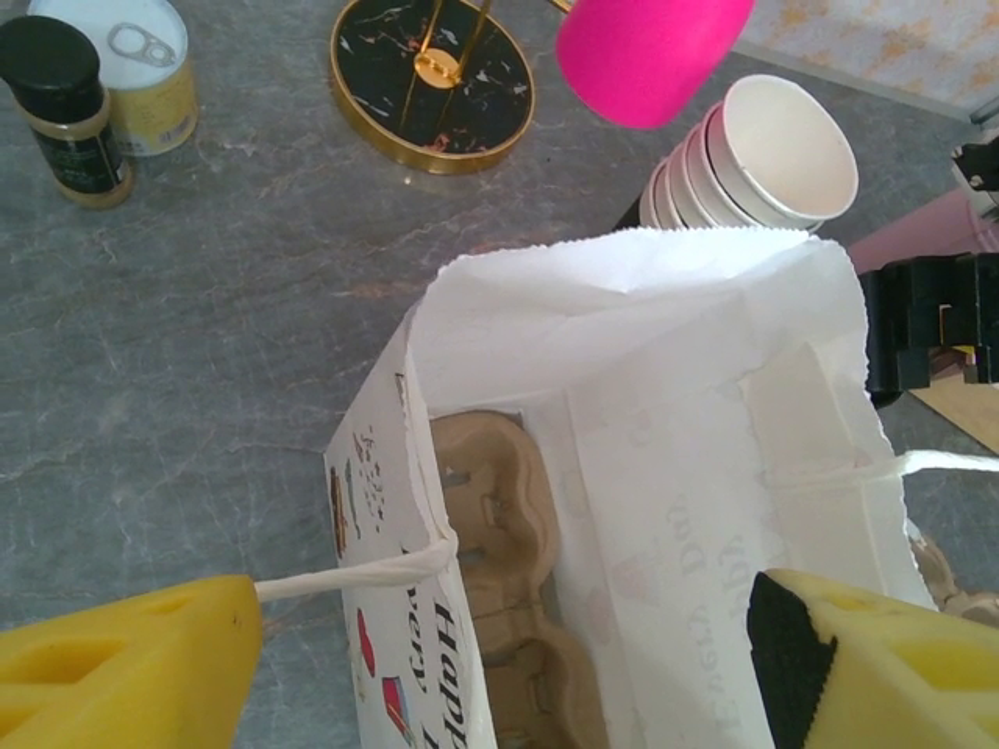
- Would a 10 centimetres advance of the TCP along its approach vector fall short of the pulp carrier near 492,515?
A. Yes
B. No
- A
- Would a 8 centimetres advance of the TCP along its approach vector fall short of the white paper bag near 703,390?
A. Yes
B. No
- A
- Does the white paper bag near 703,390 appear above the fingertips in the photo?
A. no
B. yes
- B
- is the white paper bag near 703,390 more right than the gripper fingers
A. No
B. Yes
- B
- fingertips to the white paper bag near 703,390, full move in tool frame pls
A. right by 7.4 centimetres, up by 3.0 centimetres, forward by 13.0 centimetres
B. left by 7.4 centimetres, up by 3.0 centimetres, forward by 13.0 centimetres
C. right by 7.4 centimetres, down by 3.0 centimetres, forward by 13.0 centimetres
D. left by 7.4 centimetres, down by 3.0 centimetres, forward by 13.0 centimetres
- C
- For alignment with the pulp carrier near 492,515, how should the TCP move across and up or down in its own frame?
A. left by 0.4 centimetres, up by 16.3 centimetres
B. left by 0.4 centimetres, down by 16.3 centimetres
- B
